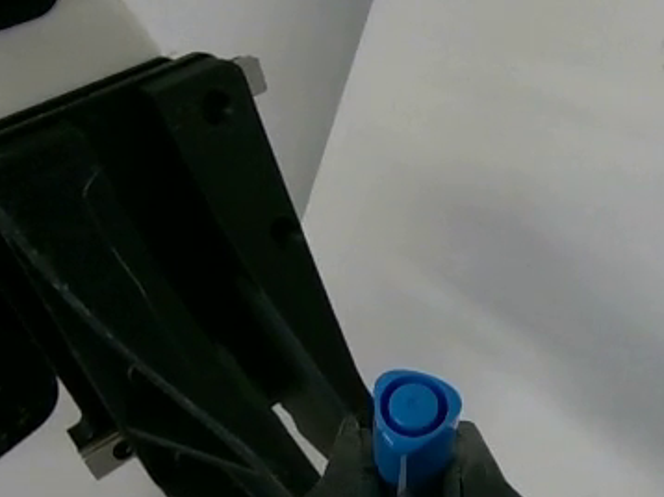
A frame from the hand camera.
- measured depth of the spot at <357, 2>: 78 centimetres
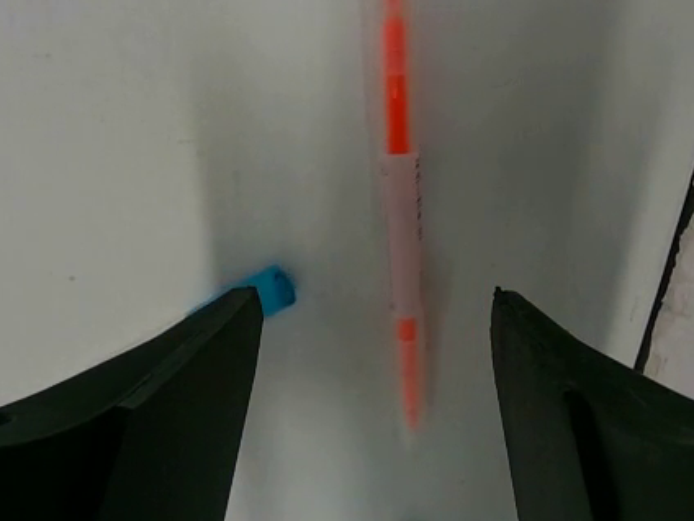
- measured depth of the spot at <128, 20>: 14 centimetres
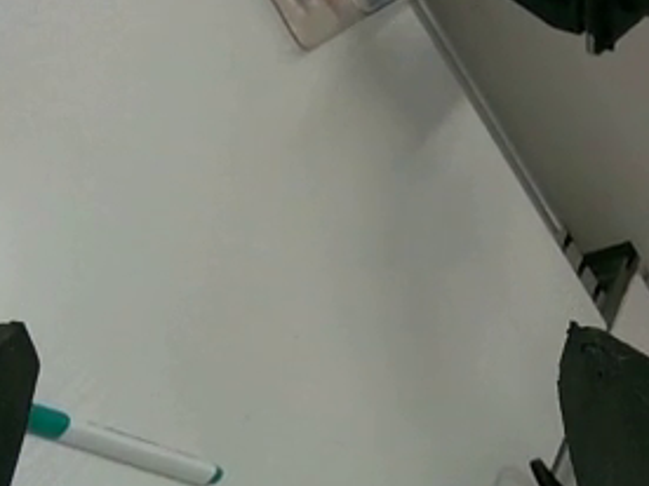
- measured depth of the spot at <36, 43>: 48 centimetres
